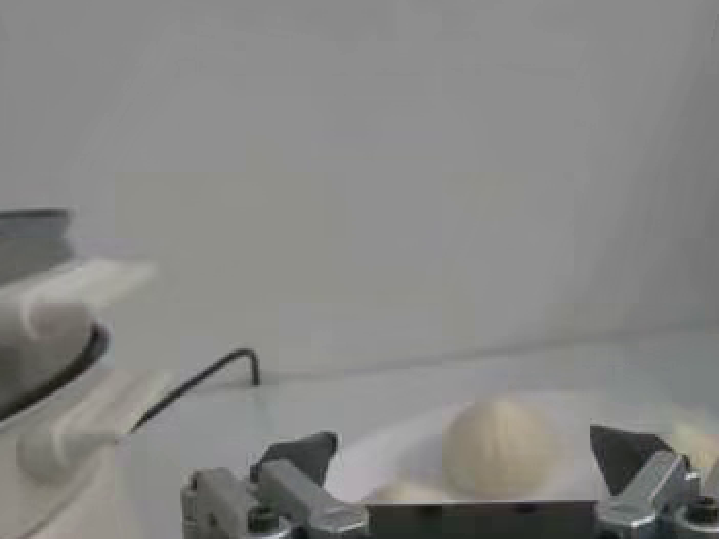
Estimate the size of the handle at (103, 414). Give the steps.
True span ≈ 7.9 cm
Opposite edges: (25, 469), (164, 373)
Span in pixels = sqrt((164 - 25)^2 + (469 - 373)^2) = 169 px
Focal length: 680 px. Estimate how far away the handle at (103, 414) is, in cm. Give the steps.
Depth = focal length * true span / span in pixels = 680 * 7.9 / 169 = 31.8 cm
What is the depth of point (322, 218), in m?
0.678
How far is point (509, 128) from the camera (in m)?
0.680
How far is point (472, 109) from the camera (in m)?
0.671
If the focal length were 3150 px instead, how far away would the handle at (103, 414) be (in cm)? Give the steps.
Depth = focal length * true span / span in pixels = 3150 * 7.9 / 169 = 147.2 cm
